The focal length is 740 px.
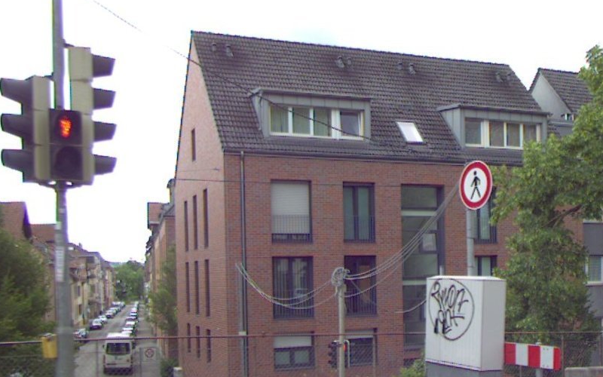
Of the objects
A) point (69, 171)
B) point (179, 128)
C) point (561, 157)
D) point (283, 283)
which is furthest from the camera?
point (179, 128)

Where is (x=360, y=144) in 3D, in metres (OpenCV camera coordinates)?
(2.39, -1.63, 29.73)

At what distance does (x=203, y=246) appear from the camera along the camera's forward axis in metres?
30.7

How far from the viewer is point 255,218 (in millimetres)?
27837

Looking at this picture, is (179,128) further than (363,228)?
Yes

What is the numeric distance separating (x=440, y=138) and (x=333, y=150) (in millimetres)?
5318

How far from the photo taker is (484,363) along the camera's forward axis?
874 centimetres

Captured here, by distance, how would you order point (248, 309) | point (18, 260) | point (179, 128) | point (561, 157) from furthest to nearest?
point (179, 128) → point (248, 309) → point (561, 157) → point (18, 260)

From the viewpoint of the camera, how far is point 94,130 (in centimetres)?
710

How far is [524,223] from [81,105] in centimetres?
976

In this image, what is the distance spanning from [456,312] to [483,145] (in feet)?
77.9

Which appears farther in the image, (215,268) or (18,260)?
(215,268)

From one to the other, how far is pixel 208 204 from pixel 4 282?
16.6 m

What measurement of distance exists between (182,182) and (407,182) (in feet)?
36.0

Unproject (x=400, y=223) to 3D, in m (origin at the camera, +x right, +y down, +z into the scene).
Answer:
(4.37, 1.46, 32.38)

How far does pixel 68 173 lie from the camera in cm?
681

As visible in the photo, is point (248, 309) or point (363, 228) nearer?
point (248, 309)

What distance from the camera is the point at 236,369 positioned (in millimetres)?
26910

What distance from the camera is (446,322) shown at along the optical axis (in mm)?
9195

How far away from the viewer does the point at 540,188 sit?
15.5 meters

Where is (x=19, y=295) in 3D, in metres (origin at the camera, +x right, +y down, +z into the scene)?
(-4.76, 1.78, 12.91)

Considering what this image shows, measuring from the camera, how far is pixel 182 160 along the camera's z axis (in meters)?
35.0

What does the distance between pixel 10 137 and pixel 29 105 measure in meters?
0.37
